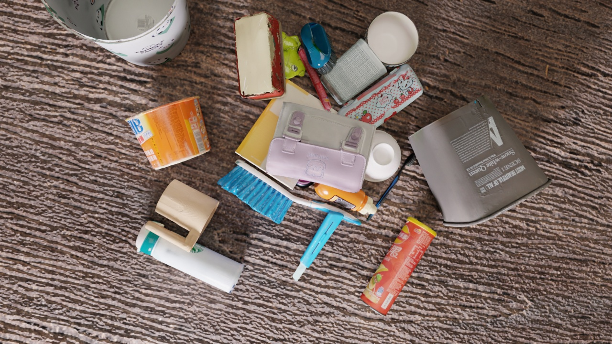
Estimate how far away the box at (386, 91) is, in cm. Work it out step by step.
Opposite edges: (342, 116), (410, 66)
Real span across the line of sight ≈ 18.4 cm
Span in the image = √((410 - 342)² + (116 - 66)²) = 84 px
Focal length ≈ 440 px
Depth = focal length × real span / span in the image = 440 × 18.4 / 84 = 96.4 cm
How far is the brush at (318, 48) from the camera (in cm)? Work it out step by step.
Opposite edges: (307, 23), (328, 72)
Real span across the line of sight ≈ 11.1 cm
Span in the image = √((328 - 307)² + (72 - 23)²) = 53 px
Depth = focal length × real span / span in the image = 440 × 11.1 / 53 = 92.2 cm
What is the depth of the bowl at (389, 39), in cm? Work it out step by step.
Opposite edges: (392, 11), (392, 66)
Real span across the line of sight ≈ 12.2 cm
Span in the image = 66 - 11 = 55 px
Depth = focal length × real span / span in the image = 440 × 12.2 / 55 = 97.6 cm
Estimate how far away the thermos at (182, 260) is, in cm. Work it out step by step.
Opposite edges: (138, 234), (238, 280)
Real span across the line of sight ≈ 22.9 cm
Span in the image = √((238 - 138)² + (280 - 234)²) = 110 px
Depth = focal length × real span / span in the image = 440 × 22.9 / 110 = 91.6 cm
